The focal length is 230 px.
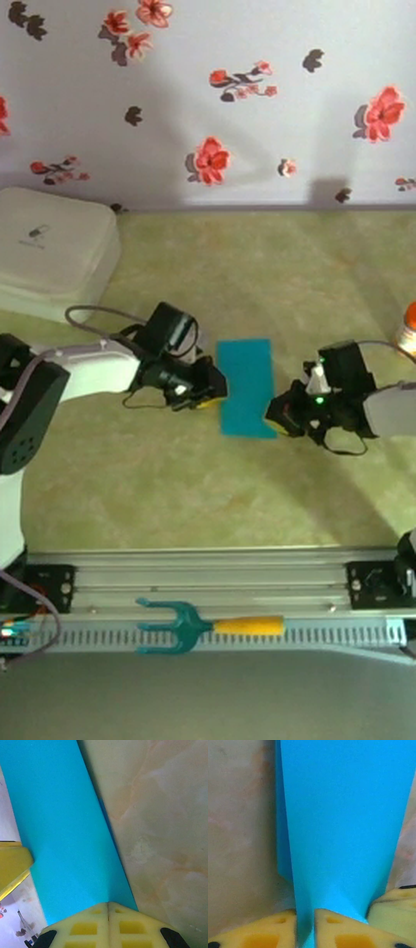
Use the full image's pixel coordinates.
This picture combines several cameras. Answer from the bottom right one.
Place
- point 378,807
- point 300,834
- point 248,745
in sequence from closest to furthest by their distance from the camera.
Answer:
1. point 248,745
2. point 300,834
3. point 378,807

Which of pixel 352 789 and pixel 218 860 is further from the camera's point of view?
pixel 352 789

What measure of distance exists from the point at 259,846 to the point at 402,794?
95 mm

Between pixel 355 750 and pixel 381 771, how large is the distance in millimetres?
25

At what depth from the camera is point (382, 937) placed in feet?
0.228

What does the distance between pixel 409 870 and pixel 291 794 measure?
14.7 cm

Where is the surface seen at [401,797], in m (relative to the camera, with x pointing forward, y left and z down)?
(0.136, -0.052, -0.027)

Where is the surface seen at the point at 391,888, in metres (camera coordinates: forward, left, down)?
(0.179, -0.061, 0.034)

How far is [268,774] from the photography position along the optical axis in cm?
7.3

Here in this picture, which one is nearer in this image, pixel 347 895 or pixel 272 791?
pixel 272 791

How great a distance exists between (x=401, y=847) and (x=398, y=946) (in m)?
0.111

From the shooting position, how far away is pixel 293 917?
3.23 inches

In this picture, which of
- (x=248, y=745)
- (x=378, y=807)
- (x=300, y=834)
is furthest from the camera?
(x=378, y=807)

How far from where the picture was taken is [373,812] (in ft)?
0.395

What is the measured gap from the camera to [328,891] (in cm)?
11.2

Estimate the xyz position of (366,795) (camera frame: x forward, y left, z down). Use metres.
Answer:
(0.112, -0.027, -0.023)

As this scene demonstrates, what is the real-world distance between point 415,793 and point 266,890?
11.8 centimetres

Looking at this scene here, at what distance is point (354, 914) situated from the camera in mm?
145

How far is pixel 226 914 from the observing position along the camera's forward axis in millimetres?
81

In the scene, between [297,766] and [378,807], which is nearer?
[297,766]

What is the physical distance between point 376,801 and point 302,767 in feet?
0.178

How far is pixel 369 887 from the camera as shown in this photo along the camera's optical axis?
0.148 metres

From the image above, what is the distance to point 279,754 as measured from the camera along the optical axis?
0.240ft
